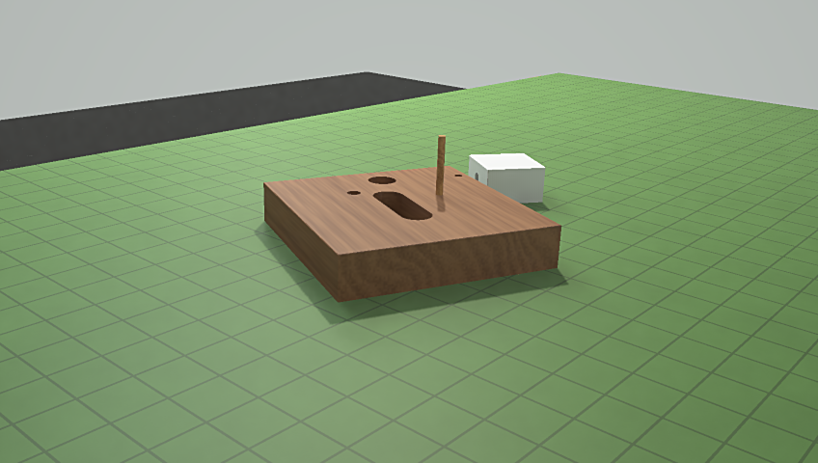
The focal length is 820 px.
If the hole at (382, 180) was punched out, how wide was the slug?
2.9 cm
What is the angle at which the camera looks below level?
19 degrees
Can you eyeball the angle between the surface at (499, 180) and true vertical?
0 degrees
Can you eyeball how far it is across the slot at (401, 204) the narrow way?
3.0 cm
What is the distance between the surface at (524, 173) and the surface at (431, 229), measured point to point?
24.1 cm
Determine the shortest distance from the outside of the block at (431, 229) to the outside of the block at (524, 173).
3.3 cm
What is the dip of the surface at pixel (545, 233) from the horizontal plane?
90 degrees
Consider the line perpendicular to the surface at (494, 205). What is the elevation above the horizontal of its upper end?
90 degrees
